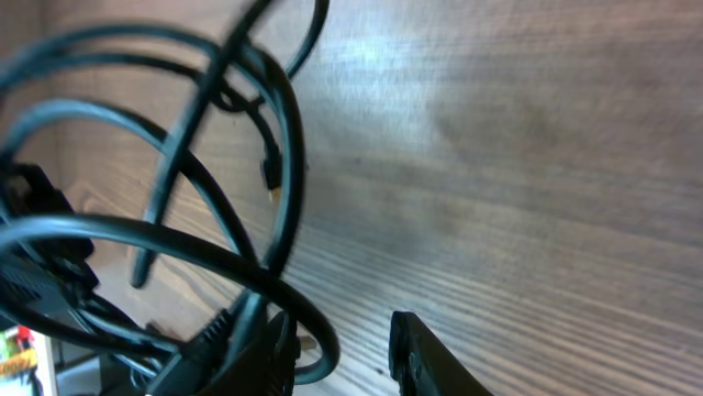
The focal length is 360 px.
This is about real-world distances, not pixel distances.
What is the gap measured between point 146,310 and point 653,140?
607mm

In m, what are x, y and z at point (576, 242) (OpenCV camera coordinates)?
(0.113, 0.023, 0.175)

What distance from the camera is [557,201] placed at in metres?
0.178

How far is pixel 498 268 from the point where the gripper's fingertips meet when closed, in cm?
13.5

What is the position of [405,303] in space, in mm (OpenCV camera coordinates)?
(39, 72, 241)

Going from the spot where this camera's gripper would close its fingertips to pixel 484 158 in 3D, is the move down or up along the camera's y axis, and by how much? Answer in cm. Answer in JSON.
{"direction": "up", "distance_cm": 5.6}

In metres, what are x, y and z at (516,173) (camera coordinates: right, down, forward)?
(0.089, -0.012, 0.188)

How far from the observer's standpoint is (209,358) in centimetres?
13.6

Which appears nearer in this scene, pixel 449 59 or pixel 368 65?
pixel 449 59

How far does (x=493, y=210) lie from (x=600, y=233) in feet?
0.164

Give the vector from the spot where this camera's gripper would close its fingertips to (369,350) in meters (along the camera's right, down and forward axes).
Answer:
(0.016, 0.080, 0.170)

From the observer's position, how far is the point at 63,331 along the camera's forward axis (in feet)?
0.538

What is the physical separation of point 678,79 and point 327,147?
0.635ft

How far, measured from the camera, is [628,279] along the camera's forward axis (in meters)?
0.164

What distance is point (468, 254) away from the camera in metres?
0.210

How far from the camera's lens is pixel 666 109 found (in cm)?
14.9

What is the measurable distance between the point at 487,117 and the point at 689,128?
0.082 m

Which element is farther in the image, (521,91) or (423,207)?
(423,207)

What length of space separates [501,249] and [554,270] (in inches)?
1.07

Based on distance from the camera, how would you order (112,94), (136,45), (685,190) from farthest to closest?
(112,94)
(136,45)
(685,190)

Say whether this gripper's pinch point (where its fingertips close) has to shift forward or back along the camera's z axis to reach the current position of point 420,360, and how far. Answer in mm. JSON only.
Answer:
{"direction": "back", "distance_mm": 22}

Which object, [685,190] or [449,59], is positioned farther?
[449,59]

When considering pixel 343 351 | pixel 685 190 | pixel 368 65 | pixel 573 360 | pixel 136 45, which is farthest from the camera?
pixel 136 45

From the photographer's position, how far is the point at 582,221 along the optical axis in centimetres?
17.2

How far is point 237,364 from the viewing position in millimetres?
63

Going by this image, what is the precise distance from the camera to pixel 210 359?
5.36 inches

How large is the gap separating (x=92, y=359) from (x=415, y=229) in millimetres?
2396
